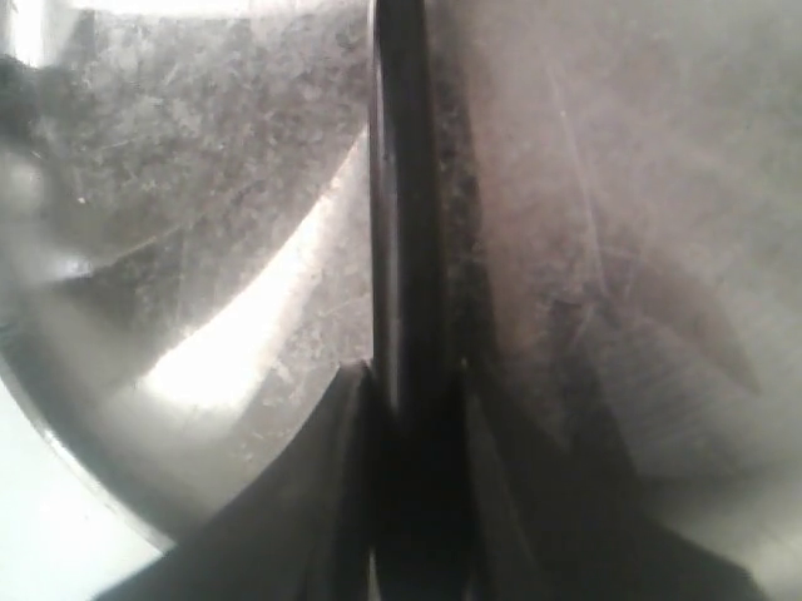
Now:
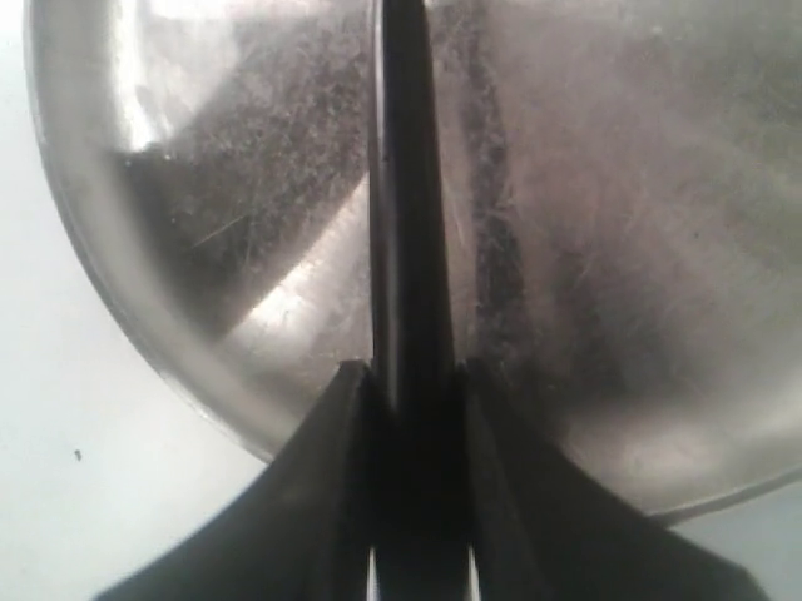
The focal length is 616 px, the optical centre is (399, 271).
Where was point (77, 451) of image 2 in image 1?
out of view
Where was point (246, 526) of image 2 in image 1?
on the gripper
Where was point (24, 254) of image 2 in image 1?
out of view
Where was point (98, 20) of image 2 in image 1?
out of view
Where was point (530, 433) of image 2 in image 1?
on the gripper
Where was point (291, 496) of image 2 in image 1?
on the gripper
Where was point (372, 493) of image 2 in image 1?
on the gripper
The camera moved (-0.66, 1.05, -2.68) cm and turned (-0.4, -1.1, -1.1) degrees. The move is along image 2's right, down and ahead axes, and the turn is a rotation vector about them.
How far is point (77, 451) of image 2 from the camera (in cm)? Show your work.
Same point in image 1: out of view, so can't triangulate
Estimated depth: about 19.3 cm
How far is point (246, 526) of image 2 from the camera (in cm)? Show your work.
Same point in image 1: it moves with the camera, so can't triangulate
Estimated depth: about 7.5 cm
